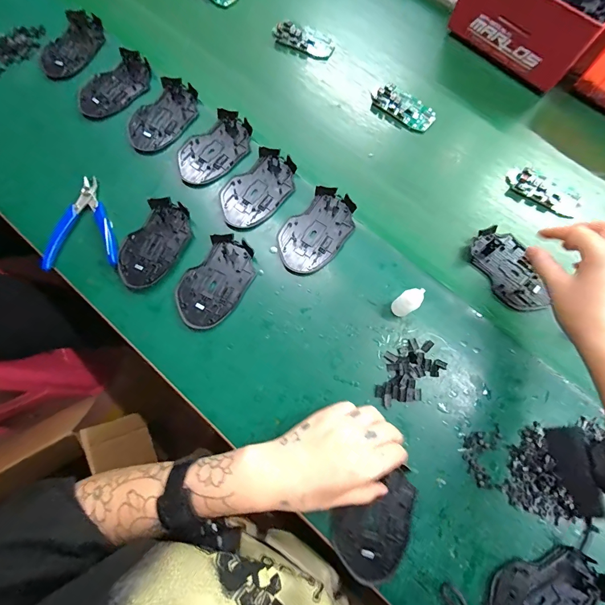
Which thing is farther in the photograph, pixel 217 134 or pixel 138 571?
pixel 217 134

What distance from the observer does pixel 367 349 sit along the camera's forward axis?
377 millimetres

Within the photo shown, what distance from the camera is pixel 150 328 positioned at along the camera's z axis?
0.39 m

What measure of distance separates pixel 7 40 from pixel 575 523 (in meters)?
0.95

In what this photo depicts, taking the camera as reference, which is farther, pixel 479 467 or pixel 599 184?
pixel 599 184

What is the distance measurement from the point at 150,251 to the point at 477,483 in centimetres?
45.5

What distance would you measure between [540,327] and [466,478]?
194 mm

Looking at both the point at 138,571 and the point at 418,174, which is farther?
the point at 418,174

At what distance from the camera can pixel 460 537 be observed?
1.084ft

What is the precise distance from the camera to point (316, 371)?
37.4 cm

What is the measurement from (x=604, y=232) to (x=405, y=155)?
25.0 centimetres

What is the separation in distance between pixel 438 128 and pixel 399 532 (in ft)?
1.67

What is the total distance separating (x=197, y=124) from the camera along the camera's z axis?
452 mm

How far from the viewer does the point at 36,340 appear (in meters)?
0.71

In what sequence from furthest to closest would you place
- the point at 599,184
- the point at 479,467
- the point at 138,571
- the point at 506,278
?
the point at 599,184 > the point at 506,278 > the point at 479,467 > the point at 138,571

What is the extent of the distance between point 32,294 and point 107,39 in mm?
507

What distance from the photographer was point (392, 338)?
379 mm

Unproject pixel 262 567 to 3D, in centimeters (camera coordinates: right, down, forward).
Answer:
(-3.5, 23.4, 28.8)

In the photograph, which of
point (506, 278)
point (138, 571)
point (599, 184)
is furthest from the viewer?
point (599, 184)

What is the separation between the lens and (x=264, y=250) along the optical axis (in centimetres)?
40.7

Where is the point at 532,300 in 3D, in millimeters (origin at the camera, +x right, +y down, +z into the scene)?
(277, -2, 392)

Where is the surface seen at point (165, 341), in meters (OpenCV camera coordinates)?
(-0.162, 0.046, 0.386)

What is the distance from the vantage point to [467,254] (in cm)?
40.9
